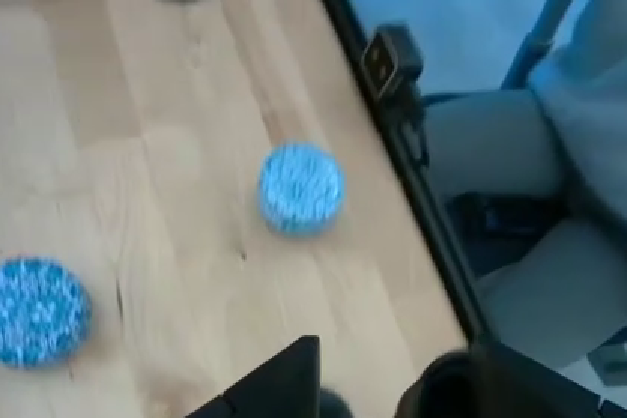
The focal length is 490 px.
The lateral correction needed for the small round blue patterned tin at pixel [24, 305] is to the left.
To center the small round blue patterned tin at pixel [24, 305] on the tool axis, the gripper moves 8 inches to the left and 2 inches down.
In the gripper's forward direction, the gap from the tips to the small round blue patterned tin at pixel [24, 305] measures 6 inches.
